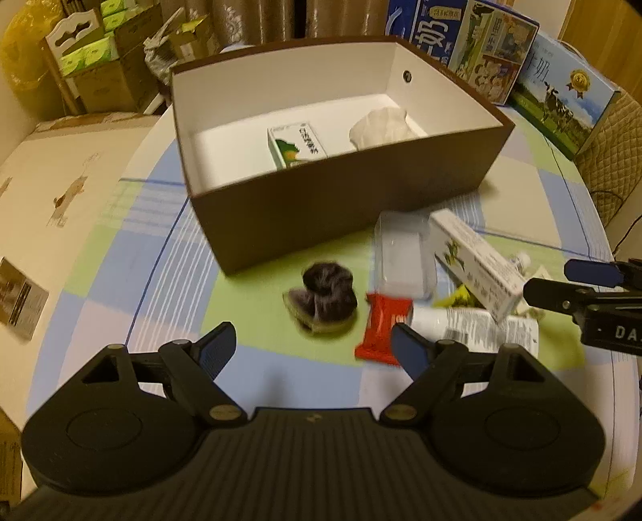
What's the depth to the dark scrunchie at (x=326, y=297)? Answer in mm. A rough figure will do. Digits only.
241
Looking at this photo, what's the depth of the spot at (x=198, y=254)? Answer in mm. A rough figure will do. Digits only.
294
How much is the distance from the spot at (x=571, y=202) to the checked tabletop at (x=169, y=289)? Answer in mm. A rough figure will do. Digits only.
620
Determine whether the checked tabletop at (x=169, y=289) is located at a distance greater than 500 mm from the camera. Yes or no?
No
Tell me the distance from the viewpoint to the spot at (x=362, y=194). Answer in mm. A rough figure will do. Digits only.
261
Is the camera closer to the spot at (x=571, y=202) than to the spot at (x=417, y=293)? Yes or no?
No
